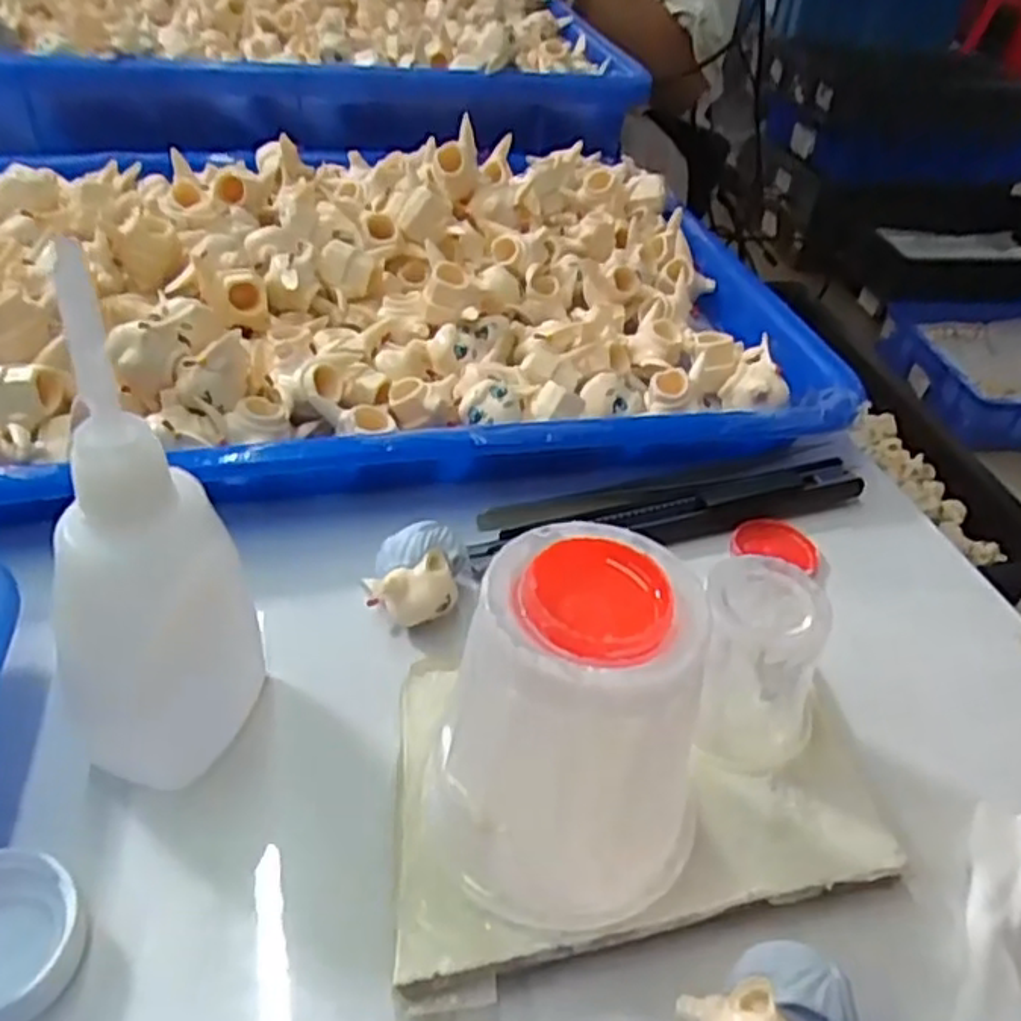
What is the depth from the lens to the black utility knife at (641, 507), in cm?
27.2
